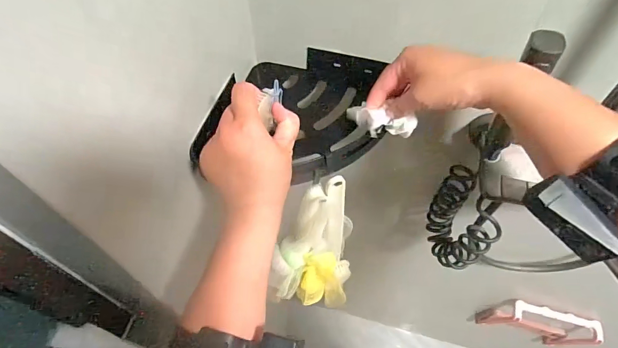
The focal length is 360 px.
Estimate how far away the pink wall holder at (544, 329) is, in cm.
101.3
